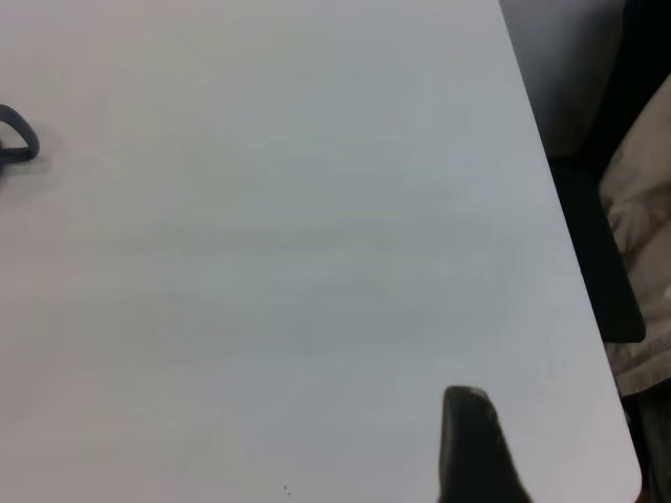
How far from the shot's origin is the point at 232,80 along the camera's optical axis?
63.3 centimetres

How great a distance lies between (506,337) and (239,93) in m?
0.34

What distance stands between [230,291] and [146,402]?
4.19 inches

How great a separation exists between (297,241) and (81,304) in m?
0.18

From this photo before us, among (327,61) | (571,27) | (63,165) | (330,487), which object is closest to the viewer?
(330,487)

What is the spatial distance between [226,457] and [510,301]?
0.25 m

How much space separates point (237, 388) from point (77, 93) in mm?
338

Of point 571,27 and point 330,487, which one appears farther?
point 571,27

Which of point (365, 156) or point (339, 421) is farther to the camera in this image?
point (365, 156)

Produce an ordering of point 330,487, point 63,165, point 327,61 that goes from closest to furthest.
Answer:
1. point 330,487
2. point 63,165
3. point 327,61

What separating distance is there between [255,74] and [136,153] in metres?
0.14

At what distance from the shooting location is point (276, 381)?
1.583ft

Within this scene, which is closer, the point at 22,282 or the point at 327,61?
the point at 22,282

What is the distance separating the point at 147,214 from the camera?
0.55 meters

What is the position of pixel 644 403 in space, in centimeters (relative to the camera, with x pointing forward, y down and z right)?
(73.9, 16.9, 36.1)

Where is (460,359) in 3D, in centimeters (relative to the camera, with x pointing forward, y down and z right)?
(49.6, 8.0, 10.2)

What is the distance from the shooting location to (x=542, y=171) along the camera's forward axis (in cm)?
59.0

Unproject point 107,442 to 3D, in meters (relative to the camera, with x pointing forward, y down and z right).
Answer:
(0.456, 0.132, -0.157)

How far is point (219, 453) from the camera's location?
0.46 m

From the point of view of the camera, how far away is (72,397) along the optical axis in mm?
471

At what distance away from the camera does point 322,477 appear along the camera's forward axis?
449 mm

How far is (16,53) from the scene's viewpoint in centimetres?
64.0

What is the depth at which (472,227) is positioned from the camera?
0.56m
